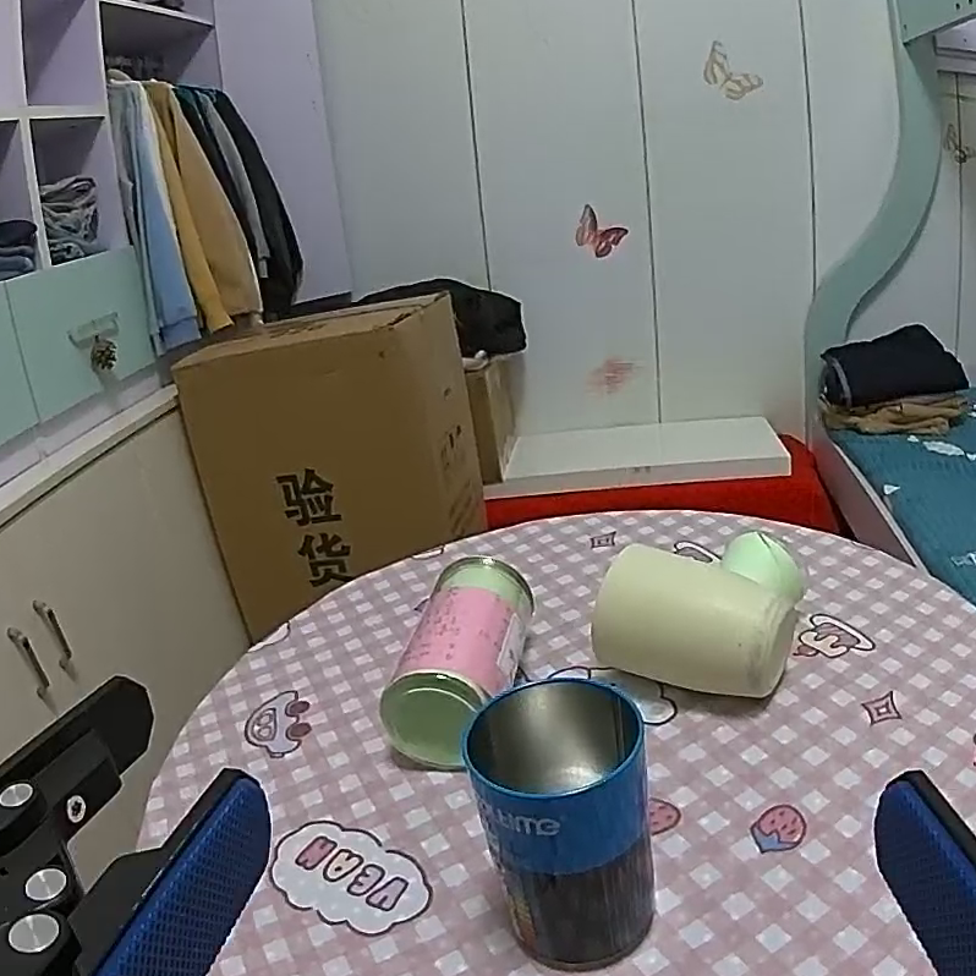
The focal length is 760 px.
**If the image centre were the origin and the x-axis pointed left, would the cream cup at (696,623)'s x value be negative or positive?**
negative

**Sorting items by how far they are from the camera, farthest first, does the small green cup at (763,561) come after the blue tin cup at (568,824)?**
no

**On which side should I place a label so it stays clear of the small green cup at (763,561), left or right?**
left

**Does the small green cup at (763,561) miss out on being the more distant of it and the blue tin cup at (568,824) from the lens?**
no

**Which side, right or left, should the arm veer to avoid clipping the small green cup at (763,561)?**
left

